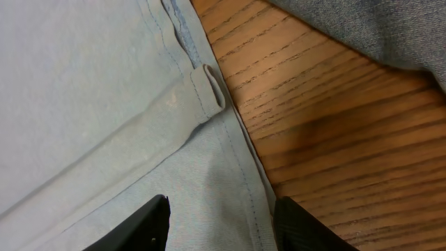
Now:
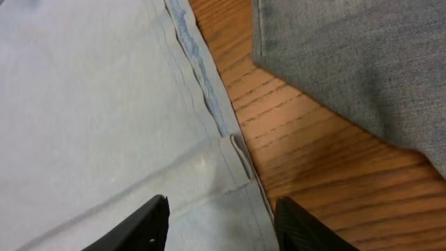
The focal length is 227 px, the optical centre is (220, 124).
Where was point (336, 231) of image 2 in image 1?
[326, 170]
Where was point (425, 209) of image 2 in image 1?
[424, 139]
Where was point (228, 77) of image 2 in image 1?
[201, 5]
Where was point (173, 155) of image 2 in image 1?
[145, 102]
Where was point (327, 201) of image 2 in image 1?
[317, 139]
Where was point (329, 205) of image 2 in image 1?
[318, 143]
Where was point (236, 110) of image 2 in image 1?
[213, 43]
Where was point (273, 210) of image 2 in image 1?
[257, 153]
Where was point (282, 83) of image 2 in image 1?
[265, 6]
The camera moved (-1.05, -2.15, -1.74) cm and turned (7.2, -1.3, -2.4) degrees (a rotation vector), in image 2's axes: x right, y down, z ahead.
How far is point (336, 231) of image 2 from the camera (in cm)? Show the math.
Same point in image 1: (326, 170)
Lens distortion: small
Corrected for the turn = (326, 170) rotated by (-7.2, 1.3, 2.4) degrees = (334, 206)
Parallax in y = 206 − 231 = -25 px
Pixels from centre = 206 − 124 = 82 px
Depth = (focal length × move down − pixels from centre × move ahead) ÷ parallax = (227 × (-2.15) − 82 × (-1.74)) ÷ (-25) = (-488.05 − (-142.68)) ÷ (-25) = -345.37 ÷ (-25) = 13.8 cm
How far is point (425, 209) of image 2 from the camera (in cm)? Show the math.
Same point in image 1: (424, 139)
Lens distortion: small
Corrected for the turn = (424, 139) rotated by (-7.2, 1.3, 2.4) degrees = (436, 178)
Parallax in y = 178 − 209 = -31 px
Pixels from centre = 178 − 124 = 54 px
Depth = (focal length × move down − pixels from centre × move ahead) ÷ parallax = (227 × (-2.15) − 54 × (-1.74)) ÷ (-31) = (-488.05 − (-93.96)) ÷ (-31) = -394.09 ÷ (-31) = 12.7 cm
